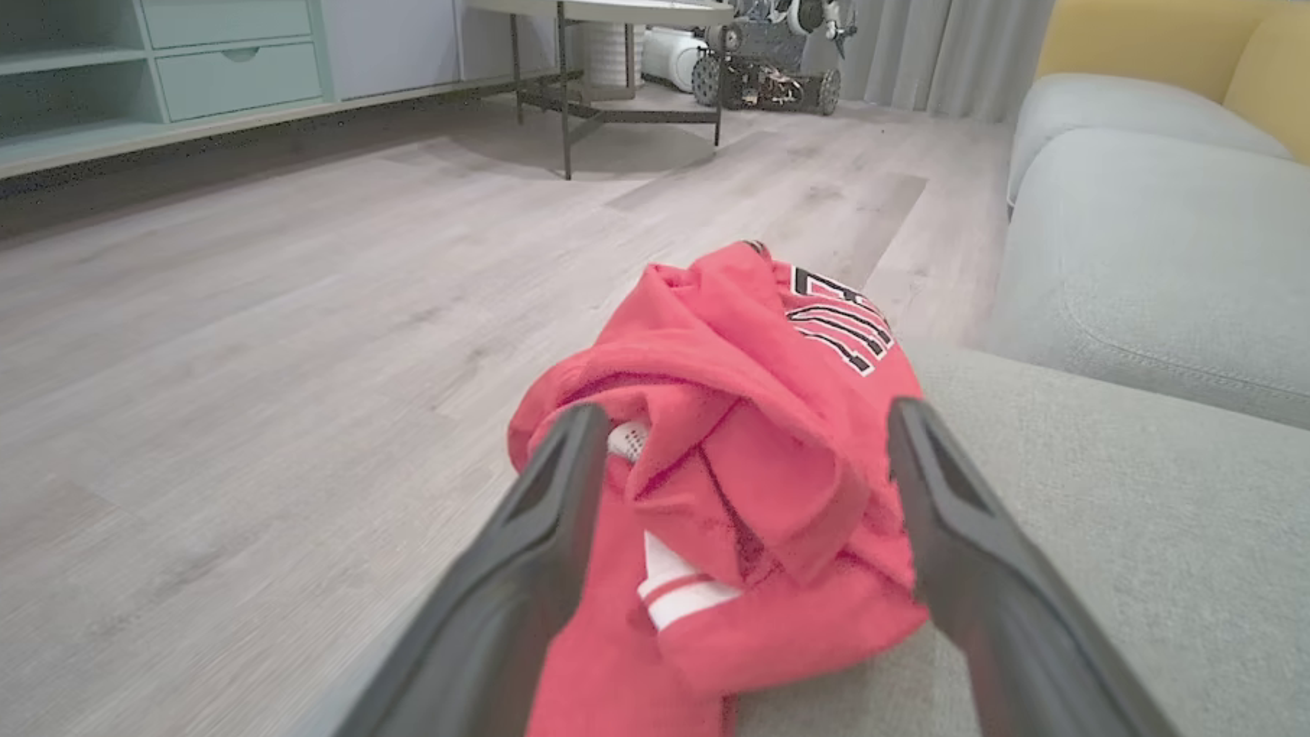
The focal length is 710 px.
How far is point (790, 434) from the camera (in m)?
0.219
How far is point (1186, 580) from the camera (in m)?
0.290
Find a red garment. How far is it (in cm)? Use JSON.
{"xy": [750, 567], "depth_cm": 22.7}
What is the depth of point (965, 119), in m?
3.529
